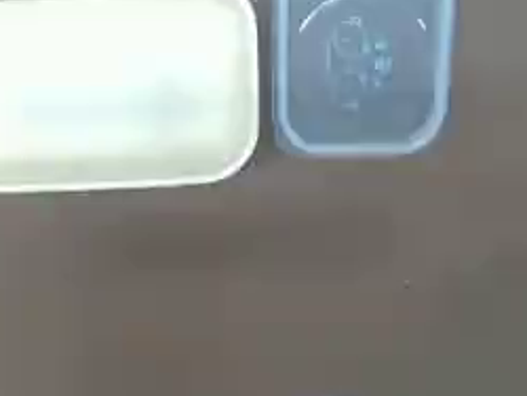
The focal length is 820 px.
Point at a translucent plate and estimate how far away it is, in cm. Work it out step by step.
Pixel: (367, 7)
Edges: (272, 3), (454, 7)
Size in pixels = √((454 − 272)² + (7 − 3)²) = 182 px
True size ≈ 11.8 cm
Distance from the camera = focal length × true size ÷ size in pixels = 820 × 11.8 ÷ 182 = 53.2 cm
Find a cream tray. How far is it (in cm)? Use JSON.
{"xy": [81, 81], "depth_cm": 50.3}
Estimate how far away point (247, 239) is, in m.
0.574
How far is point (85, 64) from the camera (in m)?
0.500
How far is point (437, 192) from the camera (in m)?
0.562
